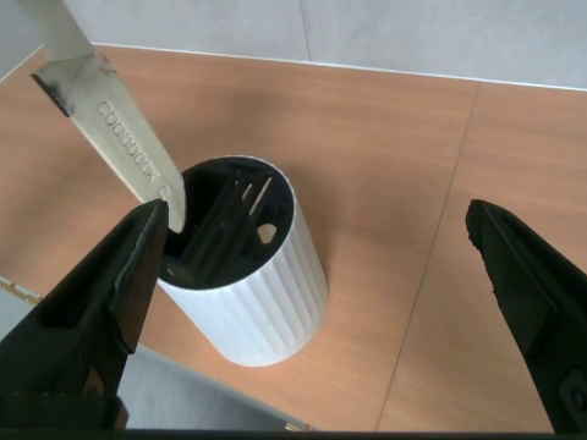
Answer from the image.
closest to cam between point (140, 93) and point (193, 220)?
point (193, 220)
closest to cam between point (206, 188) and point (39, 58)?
point (206, 188)
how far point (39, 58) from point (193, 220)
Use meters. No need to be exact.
0.96
